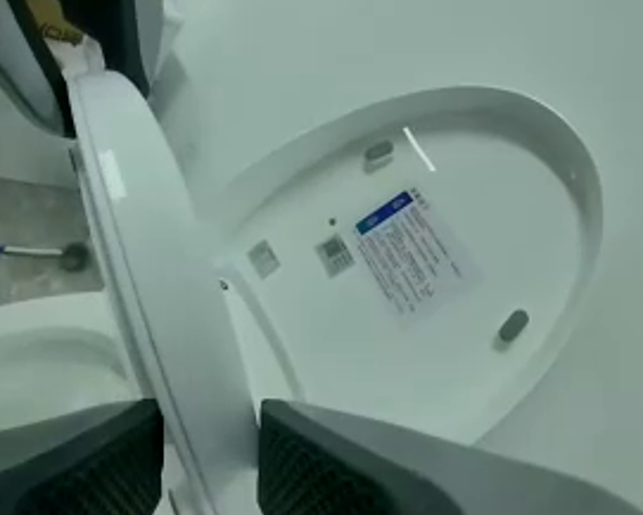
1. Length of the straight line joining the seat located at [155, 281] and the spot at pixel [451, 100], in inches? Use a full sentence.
Measured in 3D, the distance from the seat located at [155, 281] to the spot at pixel [451, 100] is 17.6 in.
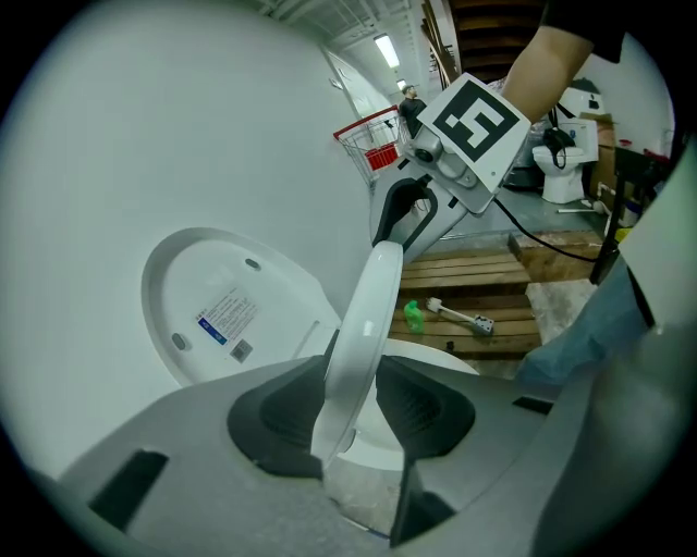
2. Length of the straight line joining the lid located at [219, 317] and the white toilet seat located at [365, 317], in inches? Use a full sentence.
Measured in 3D, the distance from the lid located at [219, 317] to the white toilet seat located at [365, 317] is 15.8 in.
